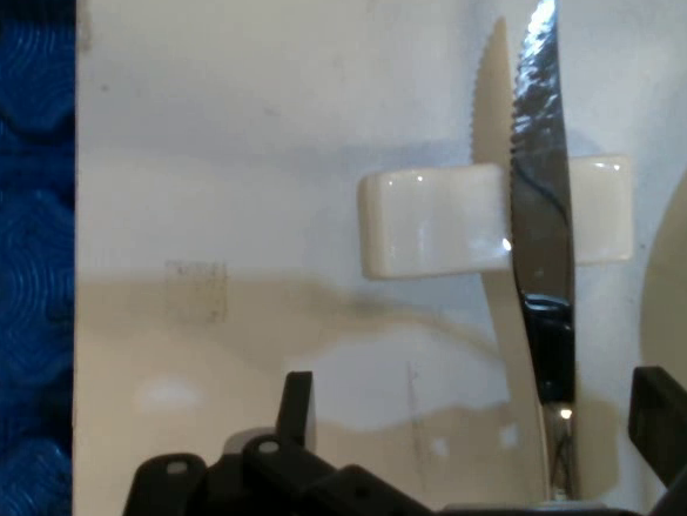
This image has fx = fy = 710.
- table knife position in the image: (x=541, y=255)
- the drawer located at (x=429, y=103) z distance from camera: No drawer visible
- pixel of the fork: Not in the image
